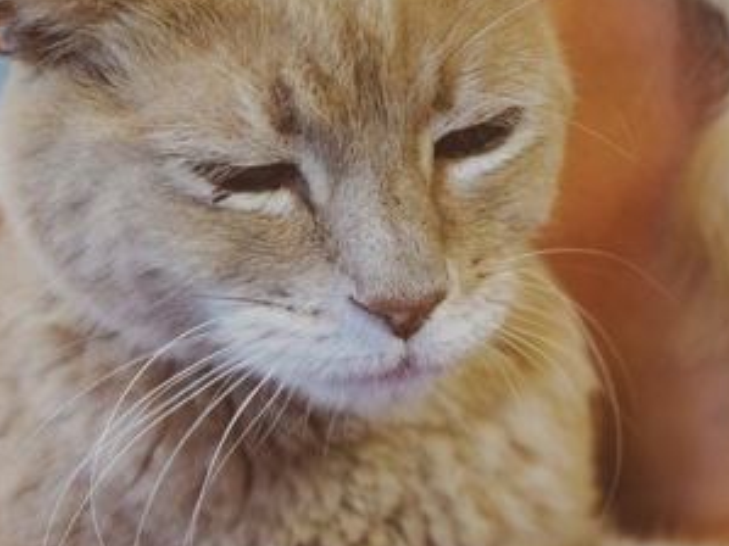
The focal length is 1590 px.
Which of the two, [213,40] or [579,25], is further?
[579,25]

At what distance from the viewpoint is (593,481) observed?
42.3 inches

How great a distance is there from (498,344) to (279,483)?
164 mm

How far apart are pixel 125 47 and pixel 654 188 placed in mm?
406

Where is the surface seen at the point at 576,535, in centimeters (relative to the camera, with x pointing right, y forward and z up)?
(14, 105, -17)

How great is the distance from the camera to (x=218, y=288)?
2.86ft

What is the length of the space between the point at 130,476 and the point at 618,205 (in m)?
0.40

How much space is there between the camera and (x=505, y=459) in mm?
977

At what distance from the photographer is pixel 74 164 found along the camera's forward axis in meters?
0.90

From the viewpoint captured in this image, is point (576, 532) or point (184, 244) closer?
point (184, 244)

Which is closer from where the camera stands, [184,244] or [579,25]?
[184,244]

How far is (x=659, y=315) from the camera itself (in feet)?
3.70

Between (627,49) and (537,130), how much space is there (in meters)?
0.18

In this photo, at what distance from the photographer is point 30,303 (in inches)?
37.4

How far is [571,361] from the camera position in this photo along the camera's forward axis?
102 cm

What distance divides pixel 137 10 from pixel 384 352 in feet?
0.75

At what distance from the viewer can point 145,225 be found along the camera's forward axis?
88cm

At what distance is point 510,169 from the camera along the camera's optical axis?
927 mm

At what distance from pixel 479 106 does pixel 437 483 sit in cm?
22

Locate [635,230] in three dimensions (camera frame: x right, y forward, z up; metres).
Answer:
(0.19, 1.11, 0.03)

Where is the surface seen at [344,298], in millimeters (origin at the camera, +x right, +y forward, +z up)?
(-11, 852, -14)
